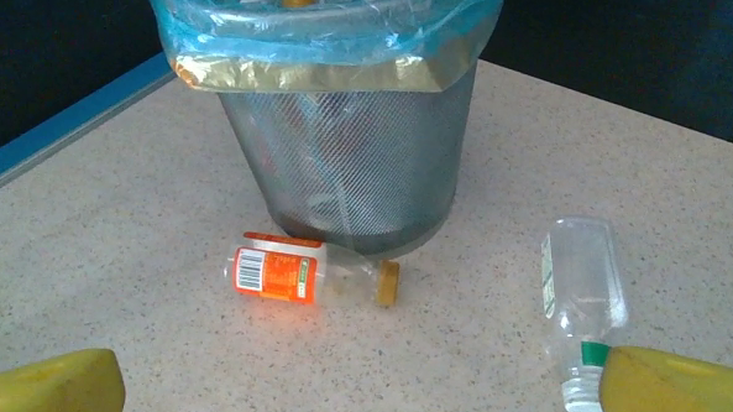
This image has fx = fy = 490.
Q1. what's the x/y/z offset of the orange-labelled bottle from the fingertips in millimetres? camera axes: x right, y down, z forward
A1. (-66, 35, 336)

